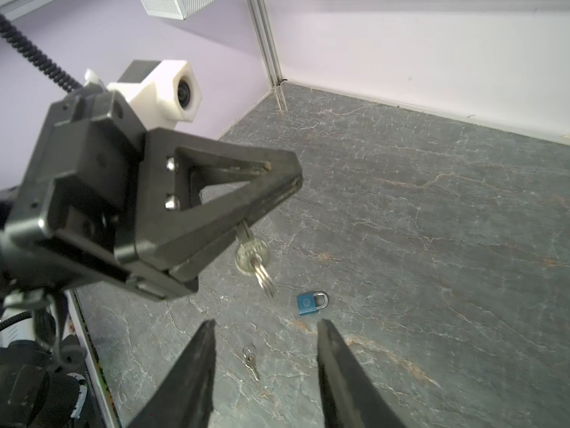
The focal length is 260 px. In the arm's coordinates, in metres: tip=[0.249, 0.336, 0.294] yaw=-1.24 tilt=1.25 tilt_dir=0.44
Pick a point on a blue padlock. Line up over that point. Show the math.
Blue padlock: pixel (310, 304)
Going straight down, the gripper lands at: (341, 416)
Error right in the image ~ -0.017 m
Error up in the image ~ 0.111 m
Image right, in the arm's axes = (cos(yaw), sin(yaw)) = (cos(-1.24), sin(-1.24)) = (0.325, -0.946)
Image up, in the arm's axes = (-sin(yaw), cos(yaw)) = (0.946, 0.325)
Move = error right * image right + error up * image up = -0.017 * (0.325, -0.946) + 0.111 * (0.946, 0.325) = (0.099, 0.052) m
Target = tip + move = (0.249, 0.336) + (0.099, 0.052) = (0.348, 0.388) m
Length of the move = sqrt(0.099**2 + 0.052**2) = 0.112 m
Lined up to begin with (within 0.02 m)? 0.112 >= 0.02, so no
